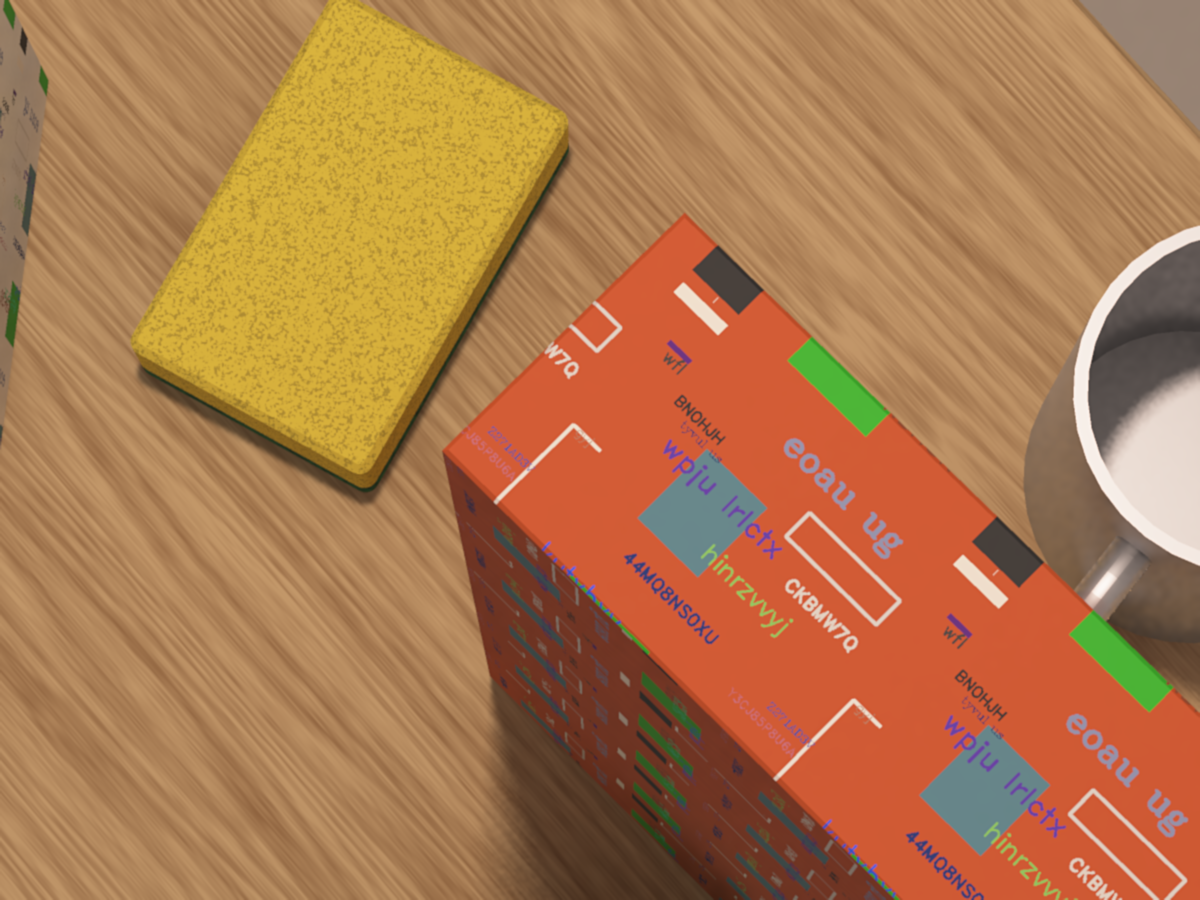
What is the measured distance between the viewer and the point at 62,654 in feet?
3.446

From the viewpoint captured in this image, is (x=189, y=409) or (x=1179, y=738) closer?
(x=1179, y=738)

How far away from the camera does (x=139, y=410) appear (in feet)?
3.480

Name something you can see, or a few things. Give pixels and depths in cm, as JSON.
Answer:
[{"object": "sponge", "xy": [352, 242], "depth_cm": 103.7}]

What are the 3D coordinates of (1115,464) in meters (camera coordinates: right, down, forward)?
(0.126, 0.004, 1.054)

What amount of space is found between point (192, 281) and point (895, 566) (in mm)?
344

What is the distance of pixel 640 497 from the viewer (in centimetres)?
73.3

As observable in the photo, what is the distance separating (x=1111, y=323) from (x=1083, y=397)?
0.064 m

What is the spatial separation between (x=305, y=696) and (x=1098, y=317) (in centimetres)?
22.5

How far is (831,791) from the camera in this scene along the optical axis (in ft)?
2.377

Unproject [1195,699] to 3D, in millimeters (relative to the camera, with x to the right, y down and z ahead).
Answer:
(144, 60, 1048)

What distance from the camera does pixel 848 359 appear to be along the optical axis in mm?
1063

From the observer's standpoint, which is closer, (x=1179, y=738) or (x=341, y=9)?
(x=1179, y=738)

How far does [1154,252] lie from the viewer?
3.118ft

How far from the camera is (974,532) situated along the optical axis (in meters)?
0.732

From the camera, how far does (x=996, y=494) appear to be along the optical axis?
1057 millimetres

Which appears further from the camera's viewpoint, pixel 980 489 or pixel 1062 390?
pixel 980 489

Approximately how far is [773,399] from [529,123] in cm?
31.7
